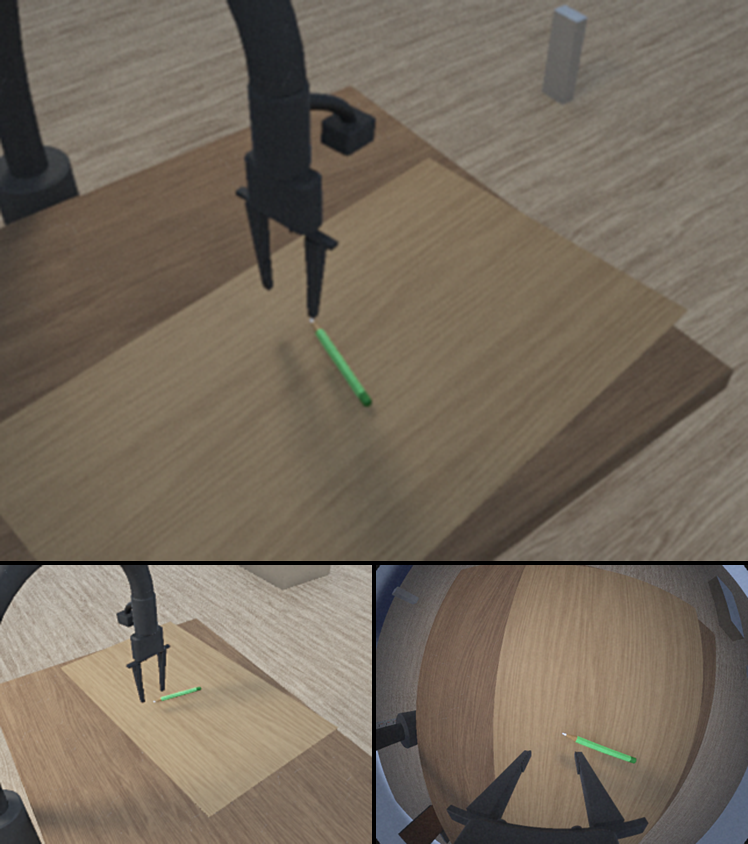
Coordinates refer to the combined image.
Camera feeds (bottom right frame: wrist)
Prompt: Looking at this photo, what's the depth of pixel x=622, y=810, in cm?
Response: 19.8 cm.

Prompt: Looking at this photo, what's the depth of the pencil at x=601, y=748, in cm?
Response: 17.7 cm.

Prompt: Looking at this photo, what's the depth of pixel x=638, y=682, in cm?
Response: 17.6 cm.

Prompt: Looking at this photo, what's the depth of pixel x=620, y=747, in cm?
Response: 18.5 cm.

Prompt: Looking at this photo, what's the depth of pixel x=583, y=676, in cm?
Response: 17.8 cm.

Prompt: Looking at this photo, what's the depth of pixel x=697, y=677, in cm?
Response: 16.9 cm.

